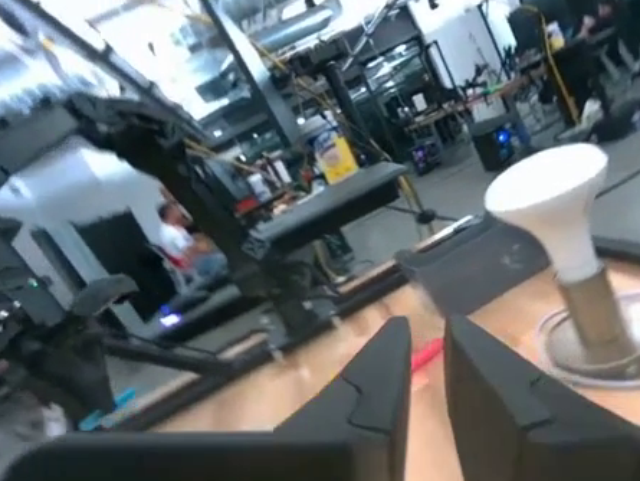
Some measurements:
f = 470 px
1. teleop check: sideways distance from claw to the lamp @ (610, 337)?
17.3 cm to the right, approximately.
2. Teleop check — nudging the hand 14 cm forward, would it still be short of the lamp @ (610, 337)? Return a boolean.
true
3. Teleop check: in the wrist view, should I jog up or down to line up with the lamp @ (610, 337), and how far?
Offset is 14.0 cm down.
